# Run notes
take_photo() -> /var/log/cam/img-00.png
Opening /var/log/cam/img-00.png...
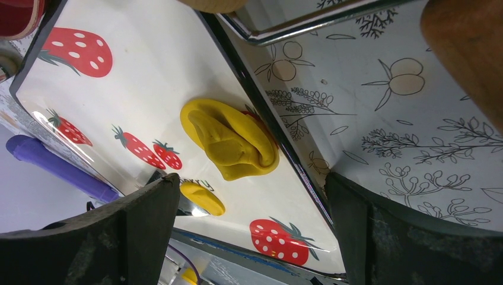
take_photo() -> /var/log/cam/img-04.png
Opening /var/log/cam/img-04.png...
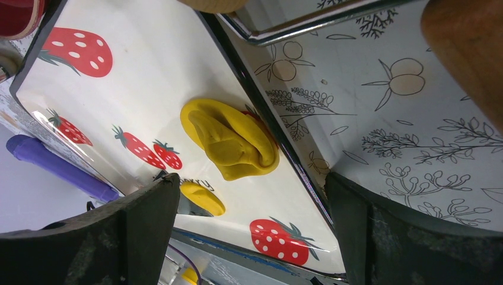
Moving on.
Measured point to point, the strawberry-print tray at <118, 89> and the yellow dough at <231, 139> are 11.1 centimeters apart.
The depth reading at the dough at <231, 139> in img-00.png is 13.5 centimeters.
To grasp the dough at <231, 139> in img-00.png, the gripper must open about 3.2 centimeters.
